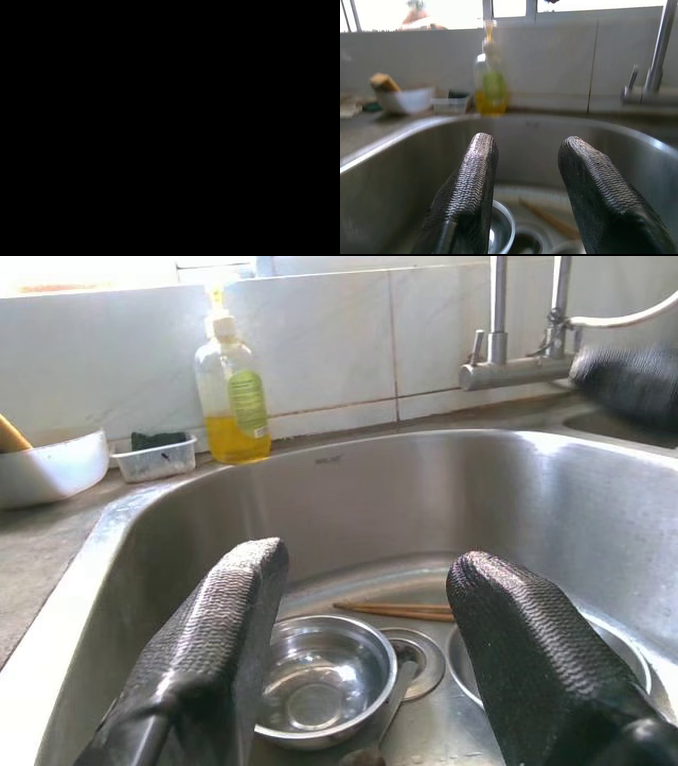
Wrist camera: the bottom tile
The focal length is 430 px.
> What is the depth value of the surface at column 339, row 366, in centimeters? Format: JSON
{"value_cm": 53.1}
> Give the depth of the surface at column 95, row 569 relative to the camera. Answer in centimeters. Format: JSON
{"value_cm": 26.0}
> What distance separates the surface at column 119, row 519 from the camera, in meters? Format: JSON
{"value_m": 0.342}
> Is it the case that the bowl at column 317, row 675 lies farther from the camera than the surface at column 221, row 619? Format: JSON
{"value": true}
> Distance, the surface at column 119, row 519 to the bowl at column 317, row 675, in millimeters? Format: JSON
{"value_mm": 234}
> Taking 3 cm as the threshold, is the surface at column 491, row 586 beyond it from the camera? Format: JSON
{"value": true}
